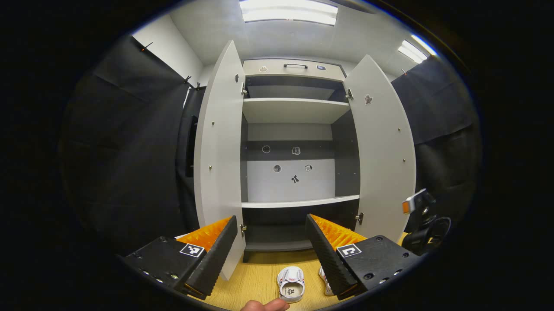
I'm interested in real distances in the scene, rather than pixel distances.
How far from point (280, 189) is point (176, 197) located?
2.389ft

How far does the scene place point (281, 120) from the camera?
680mm

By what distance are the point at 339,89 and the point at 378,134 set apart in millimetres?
377

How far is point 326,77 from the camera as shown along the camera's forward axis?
0.53 m

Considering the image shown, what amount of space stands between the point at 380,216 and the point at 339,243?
0.40 meters

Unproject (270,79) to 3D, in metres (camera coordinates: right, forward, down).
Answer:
(-0.027, 0.560, -0.416)

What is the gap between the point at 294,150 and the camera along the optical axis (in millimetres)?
682

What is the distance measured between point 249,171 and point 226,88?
0.47m

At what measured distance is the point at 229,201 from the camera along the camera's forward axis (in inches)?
12.60

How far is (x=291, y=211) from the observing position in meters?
0.65

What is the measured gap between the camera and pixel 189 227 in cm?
77.5

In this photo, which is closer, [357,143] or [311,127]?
[357,143]

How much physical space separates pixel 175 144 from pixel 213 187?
0.82m

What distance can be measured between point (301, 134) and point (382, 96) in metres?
0.45

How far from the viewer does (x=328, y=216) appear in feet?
2.10

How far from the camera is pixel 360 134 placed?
460 mm

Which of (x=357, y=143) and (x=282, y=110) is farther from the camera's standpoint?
(x=282, y=110)

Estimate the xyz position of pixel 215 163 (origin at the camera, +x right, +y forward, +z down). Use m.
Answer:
(-0.121, 0.260, 0.016)

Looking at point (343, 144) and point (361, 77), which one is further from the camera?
point (343, 144)

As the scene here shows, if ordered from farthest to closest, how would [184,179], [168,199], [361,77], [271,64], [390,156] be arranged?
[184,179] → [168,199] → [271,64] → [361,77] → [390,156]

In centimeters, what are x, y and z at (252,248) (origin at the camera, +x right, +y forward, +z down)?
(-8.4, 39.8, 37.9)

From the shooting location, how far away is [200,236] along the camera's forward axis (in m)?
0.09

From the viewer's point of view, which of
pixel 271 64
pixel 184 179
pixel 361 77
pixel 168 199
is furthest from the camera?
pixel 184 179
